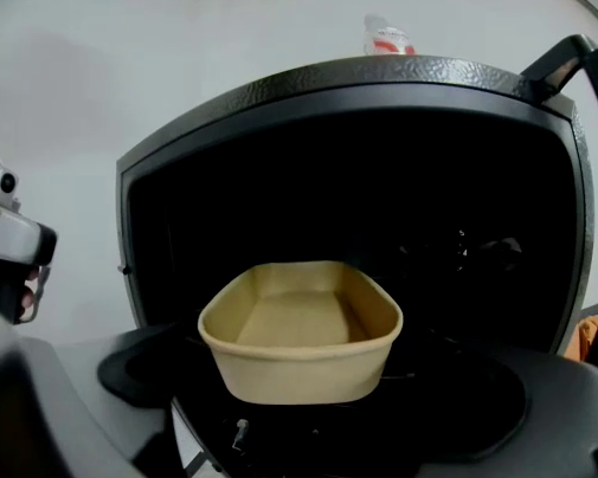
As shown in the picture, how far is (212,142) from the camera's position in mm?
92

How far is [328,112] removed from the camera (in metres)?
0.073

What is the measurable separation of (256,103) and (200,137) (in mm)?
41

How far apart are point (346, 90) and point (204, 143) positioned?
0.274 ft

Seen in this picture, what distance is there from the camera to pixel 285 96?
0.254 ft

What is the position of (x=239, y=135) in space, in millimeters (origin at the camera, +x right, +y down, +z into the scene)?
(-32, -57, 88)

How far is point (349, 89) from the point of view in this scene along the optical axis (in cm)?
6.9

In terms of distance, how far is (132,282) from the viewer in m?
0.132

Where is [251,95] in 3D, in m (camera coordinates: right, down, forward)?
(-0.026, -0.080, 0.082)

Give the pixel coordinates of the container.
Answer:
[302, 329]

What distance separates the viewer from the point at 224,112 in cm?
8.8

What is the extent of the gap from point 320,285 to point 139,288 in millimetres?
169

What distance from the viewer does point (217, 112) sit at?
9.0 centimetres

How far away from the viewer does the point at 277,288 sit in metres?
0.148
